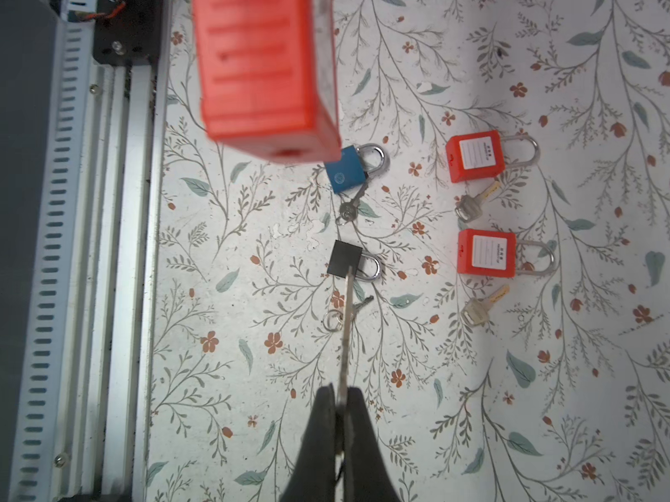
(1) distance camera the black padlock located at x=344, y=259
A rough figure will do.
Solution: 270 mm.
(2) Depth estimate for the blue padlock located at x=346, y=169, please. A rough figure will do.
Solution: 276 mm.
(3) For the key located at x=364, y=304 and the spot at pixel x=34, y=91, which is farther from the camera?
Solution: The spot at pixel x=34, y=91.
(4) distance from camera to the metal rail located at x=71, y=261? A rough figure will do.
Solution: 297 mm.
